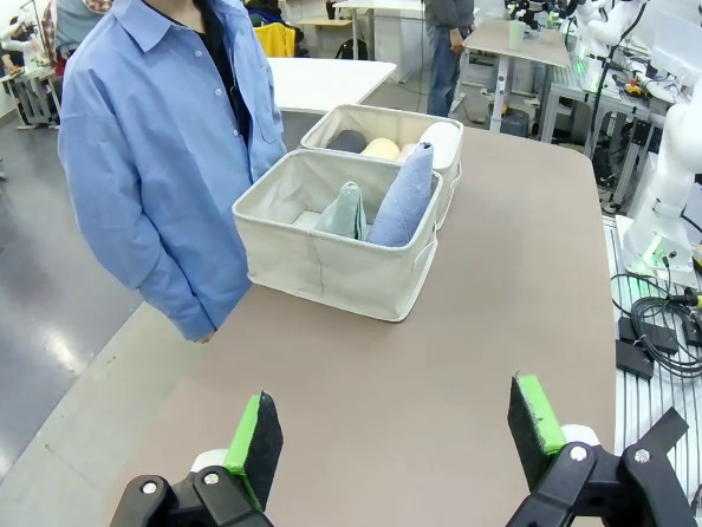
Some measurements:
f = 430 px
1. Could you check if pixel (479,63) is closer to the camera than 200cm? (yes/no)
no
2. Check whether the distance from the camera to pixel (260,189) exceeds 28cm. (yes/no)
yes
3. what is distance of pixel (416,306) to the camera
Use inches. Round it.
around 26in
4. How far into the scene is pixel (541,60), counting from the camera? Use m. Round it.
around 1.96m
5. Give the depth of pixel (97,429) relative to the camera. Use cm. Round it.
around 137cm
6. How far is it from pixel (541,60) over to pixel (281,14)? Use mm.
around 3120mm
